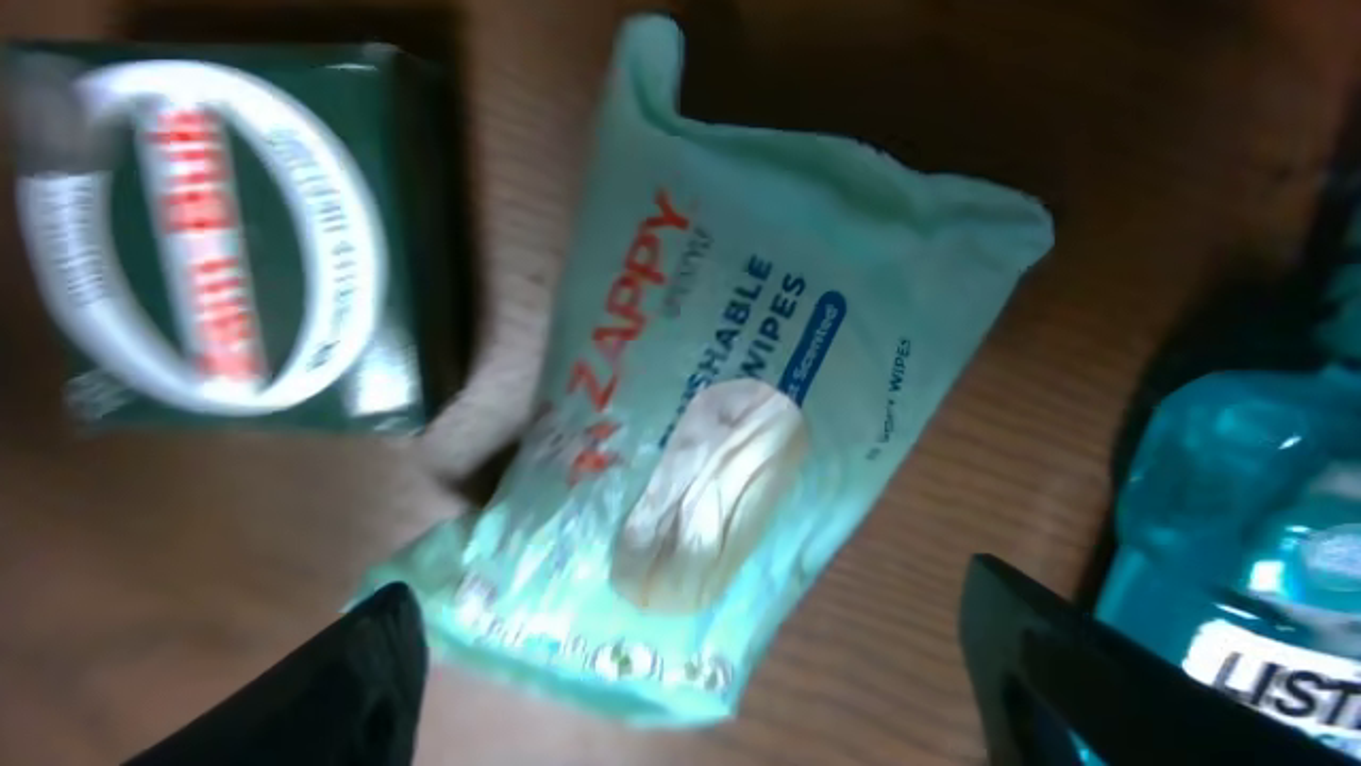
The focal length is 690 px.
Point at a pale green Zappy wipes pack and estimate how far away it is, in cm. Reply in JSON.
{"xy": [724, 405], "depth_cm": 10.6}
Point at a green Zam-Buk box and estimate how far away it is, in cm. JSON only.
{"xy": [213, 235], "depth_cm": 10.6}
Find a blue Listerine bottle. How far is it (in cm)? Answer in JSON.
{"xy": [1255, 554], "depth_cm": 11.2}
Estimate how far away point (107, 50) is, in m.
0.10
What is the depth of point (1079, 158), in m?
0.12
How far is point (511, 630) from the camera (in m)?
0.12
